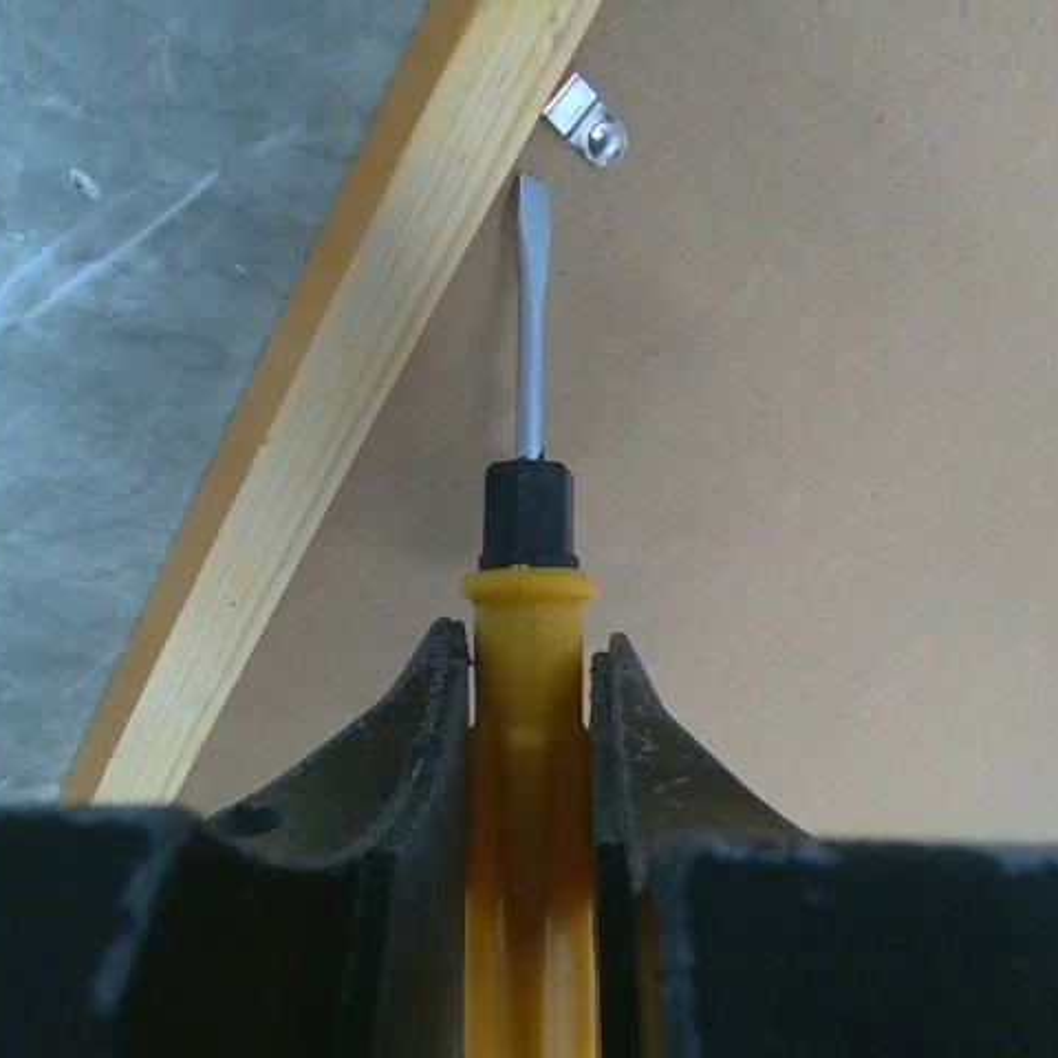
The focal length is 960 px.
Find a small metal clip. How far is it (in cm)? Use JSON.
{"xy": [578, 115], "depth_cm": 14.6}
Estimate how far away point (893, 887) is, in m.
0.033
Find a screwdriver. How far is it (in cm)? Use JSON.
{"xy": [527, 589], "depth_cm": 12.5}
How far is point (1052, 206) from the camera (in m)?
0.193
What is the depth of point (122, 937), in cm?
3.4
